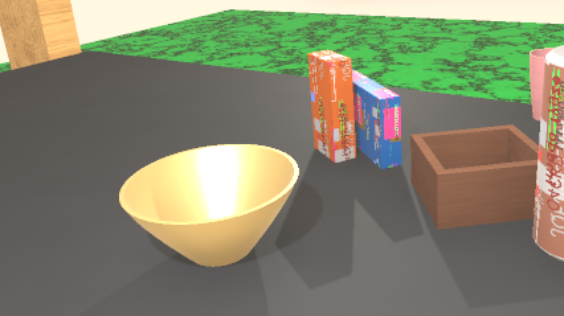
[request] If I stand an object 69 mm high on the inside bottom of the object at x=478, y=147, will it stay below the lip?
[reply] No
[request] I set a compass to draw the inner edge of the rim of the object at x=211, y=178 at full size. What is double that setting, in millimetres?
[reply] 114 mm
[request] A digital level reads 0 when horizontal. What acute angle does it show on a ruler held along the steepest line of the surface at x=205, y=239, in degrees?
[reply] 57 degrees
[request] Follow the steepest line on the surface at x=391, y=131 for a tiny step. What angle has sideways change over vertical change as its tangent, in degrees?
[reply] 0 degrees
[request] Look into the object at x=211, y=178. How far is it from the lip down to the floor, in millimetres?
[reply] 50 mm
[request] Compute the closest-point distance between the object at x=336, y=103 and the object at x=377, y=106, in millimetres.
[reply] 10 mm
